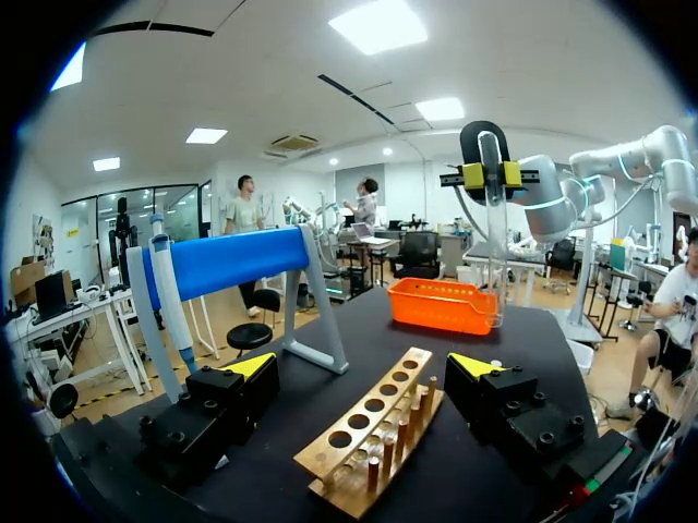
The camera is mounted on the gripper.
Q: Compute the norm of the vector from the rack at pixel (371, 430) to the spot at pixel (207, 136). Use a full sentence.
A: Taking depth into account, the rack at pixel (371, 430) and the spot at pixel (207, 136) are 4.09 meters apart.
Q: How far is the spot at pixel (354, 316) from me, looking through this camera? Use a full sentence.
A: From the lens, the spot at pixel (354, 316) is about 0.66 meters away.
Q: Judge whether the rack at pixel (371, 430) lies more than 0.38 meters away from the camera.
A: No
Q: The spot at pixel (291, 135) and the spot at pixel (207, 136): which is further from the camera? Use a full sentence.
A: For the spot at pixel (291, 135) versus the spot at pixel (207, 136), the deeper object is the spot at pixel (291, 135).
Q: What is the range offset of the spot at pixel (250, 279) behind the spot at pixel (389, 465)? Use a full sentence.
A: From the camera, the spot at pixel (250, 279) is more distant than the spot at pixel (389, 465) by 0.10 meters.
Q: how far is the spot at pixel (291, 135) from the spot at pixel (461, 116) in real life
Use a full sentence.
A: The Euclidean distance from the spot at pixel (461, 116) to the spot at pixel (291, 135) measures 2.79 meters.
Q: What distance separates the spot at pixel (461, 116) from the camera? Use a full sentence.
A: In this image, the depth of the spot at pixel (461, 116) is roughly 2.51 meters.
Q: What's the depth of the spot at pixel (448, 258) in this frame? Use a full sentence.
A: From the lens, the spot at pixel (448, 258) is about 3.83 meters away.
